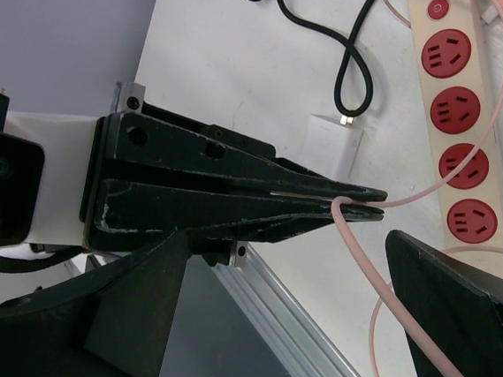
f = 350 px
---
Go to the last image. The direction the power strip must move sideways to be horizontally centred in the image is left.
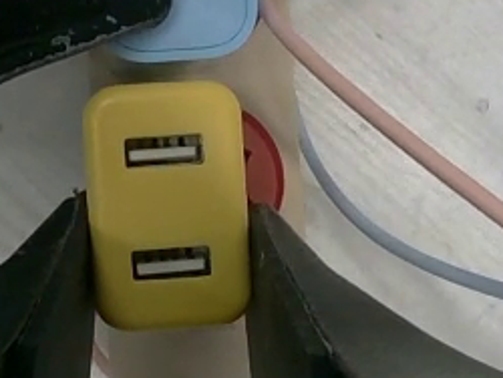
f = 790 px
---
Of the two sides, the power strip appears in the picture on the left.
